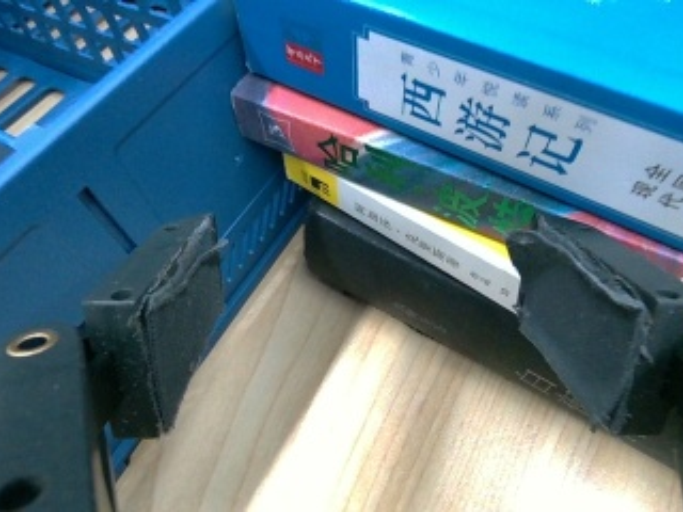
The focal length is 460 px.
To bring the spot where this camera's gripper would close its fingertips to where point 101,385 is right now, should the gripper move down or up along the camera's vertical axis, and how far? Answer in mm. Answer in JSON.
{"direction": "down", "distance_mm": 24}

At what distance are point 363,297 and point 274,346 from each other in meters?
0.035

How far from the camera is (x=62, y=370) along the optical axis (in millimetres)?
62

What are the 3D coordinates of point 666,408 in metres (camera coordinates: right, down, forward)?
(0.052, 0.024, 0.073)

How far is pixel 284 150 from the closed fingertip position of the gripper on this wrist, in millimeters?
38

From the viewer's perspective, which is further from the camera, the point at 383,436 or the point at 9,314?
the point at 383,436

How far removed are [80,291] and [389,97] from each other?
0.083 meters

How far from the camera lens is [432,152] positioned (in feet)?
0.350

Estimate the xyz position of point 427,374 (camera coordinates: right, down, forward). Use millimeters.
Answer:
(28, 38, 150)

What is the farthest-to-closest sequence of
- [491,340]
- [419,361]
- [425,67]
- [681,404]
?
[419,361], [491,340], [425,67], [681,404]

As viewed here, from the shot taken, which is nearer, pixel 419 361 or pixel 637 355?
pixel 637 355

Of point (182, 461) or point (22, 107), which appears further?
point (22, 107)

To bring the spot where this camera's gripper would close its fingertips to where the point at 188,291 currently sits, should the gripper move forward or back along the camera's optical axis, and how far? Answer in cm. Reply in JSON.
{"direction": "back", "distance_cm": 2.4}

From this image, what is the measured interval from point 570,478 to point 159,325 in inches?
4.82

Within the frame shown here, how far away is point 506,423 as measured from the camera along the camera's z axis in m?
0.140

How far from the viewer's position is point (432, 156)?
10.6 cm

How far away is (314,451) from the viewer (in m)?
0.141

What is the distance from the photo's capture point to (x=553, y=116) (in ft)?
0.275

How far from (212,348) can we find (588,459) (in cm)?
12.3

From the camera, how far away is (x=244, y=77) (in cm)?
12.5

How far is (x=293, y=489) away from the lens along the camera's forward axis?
0.447 feet

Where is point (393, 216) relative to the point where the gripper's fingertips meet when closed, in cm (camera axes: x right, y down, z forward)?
(0.9, -0.6, 1.3)

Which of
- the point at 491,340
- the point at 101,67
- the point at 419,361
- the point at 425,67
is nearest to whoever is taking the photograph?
the point at 425,67

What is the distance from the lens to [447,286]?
0.124 metres

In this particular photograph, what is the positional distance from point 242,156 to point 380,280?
0.056 m

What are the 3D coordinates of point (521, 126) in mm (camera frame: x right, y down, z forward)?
(35, -25, 89)

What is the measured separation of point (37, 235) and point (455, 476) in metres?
0.123
